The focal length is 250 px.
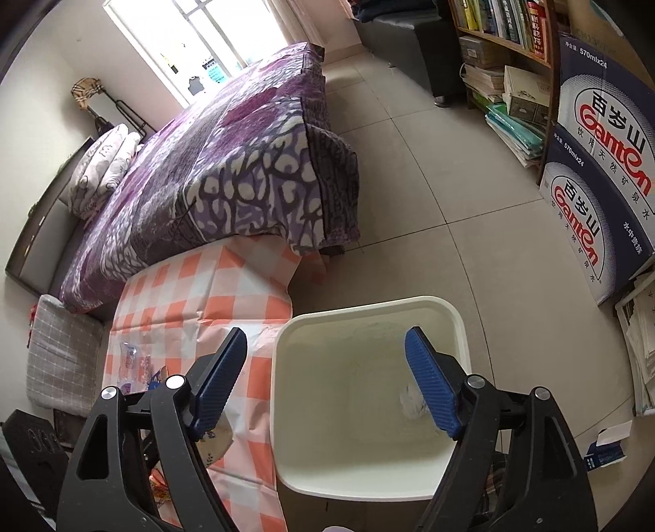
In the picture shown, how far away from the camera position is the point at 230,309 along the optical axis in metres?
0.379

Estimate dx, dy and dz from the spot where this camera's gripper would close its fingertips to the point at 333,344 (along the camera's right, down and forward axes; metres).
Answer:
(0.008, 0.083, 0.249)

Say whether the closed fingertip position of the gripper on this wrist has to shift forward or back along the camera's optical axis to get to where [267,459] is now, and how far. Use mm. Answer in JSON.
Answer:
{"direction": "forward", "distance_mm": 93}

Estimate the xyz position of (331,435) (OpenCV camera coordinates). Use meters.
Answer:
(0.007, 0.279, 0.354)

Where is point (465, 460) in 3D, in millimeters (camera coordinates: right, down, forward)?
(33, 46, 40)

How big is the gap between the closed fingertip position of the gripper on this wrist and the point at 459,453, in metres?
0.092

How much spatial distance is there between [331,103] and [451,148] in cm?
79.7

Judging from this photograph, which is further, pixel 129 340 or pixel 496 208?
pixel 496 208

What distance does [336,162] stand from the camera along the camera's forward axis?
436mm

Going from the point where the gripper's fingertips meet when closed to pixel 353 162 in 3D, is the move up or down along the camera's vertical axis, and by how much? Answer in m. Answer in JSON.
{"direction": "up", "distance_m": 0.227}

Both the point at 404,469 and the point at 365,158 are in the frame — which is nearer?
the point at 404,469

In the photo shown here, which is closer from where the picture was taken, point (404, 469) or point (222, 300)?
point (404, 469)

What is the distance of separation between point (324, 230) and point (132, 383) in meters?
0.518

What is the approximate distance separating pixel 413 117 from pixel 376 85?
0.490m

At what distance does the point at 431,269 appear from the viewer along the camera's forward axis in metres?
0.552

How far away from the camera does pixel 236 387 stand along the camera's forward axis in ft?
0.972

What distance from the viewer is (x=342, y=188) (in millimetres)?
467

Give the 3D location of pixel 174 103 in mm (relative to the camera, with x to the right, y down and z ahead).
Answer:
(-1552, -1660, 1803)

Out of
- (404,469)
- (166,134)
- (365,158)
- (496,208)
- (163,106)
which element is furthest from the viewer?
(163,106)

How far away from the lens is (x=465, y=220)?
571 mm

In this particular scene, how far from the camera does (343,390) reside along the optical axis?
1.451ft

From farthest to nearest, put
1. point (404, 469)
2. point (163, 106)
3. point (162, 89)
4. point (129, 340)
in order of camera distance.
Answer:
point (163, 106)
point (162, 89)
point (129, 340)
point (404, 469)

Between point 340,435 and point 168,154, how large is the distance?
0.938 m

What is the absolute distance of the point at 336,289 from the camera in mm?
627

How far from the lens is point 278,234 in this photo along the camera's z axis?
1.714 feet

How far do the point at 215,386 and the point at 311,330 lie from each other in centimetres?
25.1

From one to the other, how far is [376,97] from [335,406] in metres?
1.304
